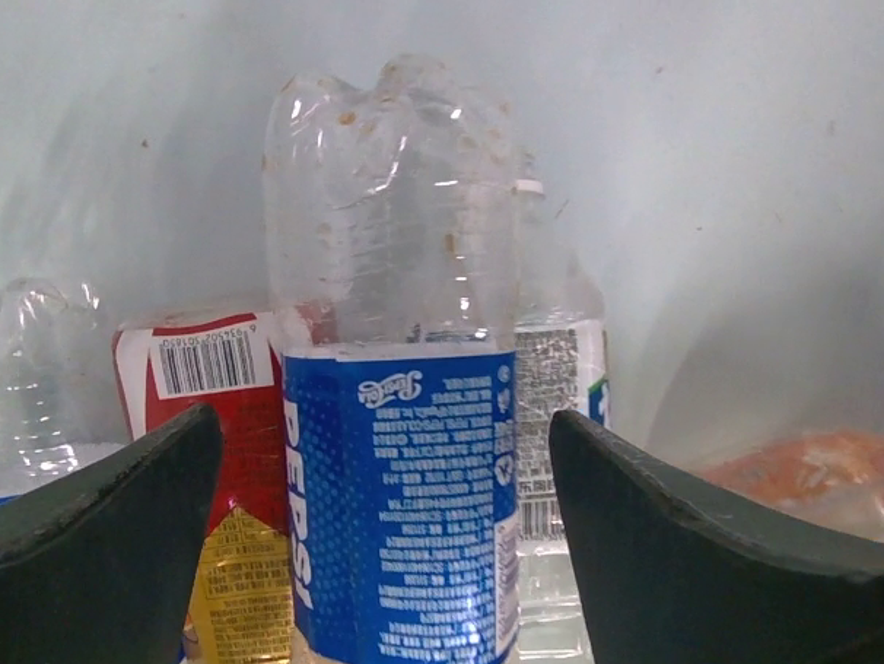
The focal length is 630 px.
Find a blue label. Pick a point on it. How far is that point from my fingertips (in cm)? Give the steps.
Where the fingertips would meet: pixel (379, 426), depth ≈ 14.9 cm
Blue label: pixel (400, 423), depth ≈ 14.1 cm
Forward = object depth - fingertip depth = 14.1 - 14.9 = -0.8 cm
Right of the fingertips ≈ 0.5 cm
Down from the fingertips ≈ -0.2 cm
Total distance = sqrt(forward^2 + right^2 + down^2) = sqrt((-0.8)^2 + 0.5^2 + (-0.2)^2) = 1.0 cm
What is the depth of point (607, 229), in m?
0.250
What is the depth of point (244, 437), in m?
0.178
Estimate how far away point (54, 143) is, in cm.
23.2
